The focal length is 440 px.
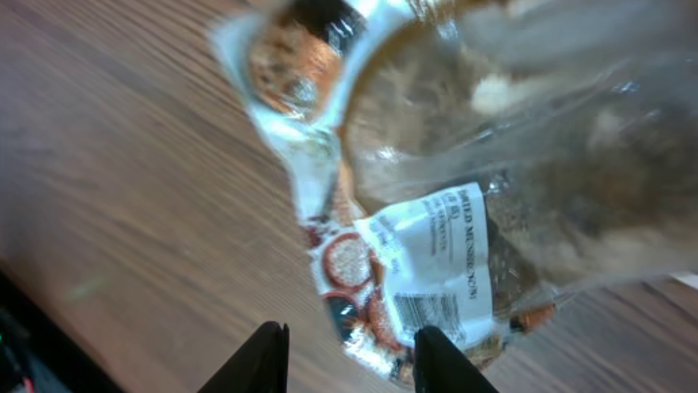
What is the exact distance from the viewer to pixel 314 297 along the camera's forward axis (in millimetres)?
207

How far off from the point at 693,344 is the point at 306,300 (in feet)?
0.48

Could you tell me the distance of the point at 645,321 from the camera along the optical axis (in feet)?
0.43

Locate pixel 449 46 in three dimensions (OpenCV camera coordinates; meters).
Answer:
(0.032, -0.047, 0.137)

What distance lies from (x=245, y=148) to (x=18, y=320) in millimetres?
368

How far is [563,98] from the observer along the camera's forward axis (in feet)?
0.40

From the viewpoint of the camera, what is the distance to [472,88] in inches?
5.41

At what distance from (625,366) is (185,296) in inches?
8.97

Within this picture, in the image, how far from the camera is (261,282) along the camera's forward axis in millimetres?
225

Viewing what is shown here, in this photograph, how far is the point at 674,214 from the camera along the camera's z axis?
0.386ft

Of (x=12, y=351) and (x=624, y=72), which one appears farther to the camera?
(x=12, y=351)

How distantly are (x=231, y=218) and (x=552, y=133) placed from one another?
15.2cm

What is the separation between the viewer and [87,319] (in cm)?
36.6

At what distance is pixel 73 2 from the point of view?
0.23 m

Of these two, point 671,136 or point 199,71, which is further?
point 199,71

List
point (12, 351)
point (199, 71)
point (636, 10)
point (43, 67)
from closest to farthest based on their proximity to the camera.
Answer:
point (636, 10) < point (199, 71) < point (43, 67) < point (12, 351)

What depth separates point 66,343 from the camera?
1.316ft

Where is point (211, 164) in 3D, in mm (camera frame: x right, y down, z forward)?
(-66, -15, 213)

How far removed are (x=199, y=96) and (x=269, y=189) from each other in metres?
0.05

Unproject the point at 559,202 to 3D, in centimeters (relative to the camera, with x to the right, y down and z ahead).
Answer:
(6.5, 0.2, 13.5)

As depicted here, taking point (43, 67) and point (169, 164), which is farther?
point (43, 67)

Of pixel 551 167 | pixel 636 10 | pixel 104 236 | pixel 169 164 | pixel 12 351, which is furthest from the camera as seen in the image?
pixel 12 351

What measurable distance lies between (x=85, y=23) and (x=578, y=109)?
9.36 inches
